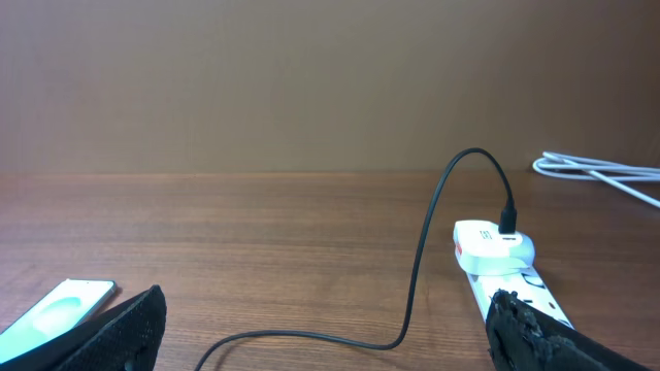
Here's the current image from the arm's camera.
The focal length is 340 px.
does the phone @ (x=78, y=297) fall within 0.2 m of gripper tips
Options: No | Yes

No

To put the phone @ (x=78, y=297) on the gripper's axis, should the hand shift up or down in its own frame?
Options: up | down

down

